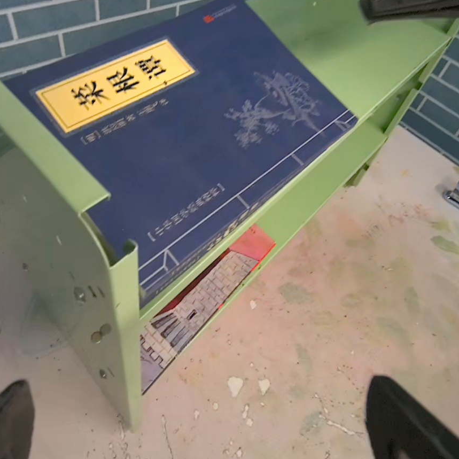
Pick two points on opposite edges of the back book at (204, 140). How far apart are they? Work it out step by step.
Physical size ≈ 13.0 cm
Edges: (137, 31), (249, 213)
Size in pixels = sqrt((249 - 137)^2 + (213 - 31)^2) = 214 px
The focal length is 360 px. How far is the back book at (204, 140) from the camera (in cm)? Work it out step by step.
Distance from the camera = focal length * physical size / size in pixels = 360 * 13.0 / 214 = 21.9 cm
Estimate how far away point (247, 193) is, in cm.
19.1
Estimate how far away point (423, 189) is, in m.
0.667
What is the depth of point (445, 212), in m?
0.637
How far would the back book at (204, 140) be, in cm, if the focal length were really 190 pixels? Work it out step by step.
Distance from the camera = focal length * physical size / size in pixels = 190 * 13.0 / 214 = 11.5 cm
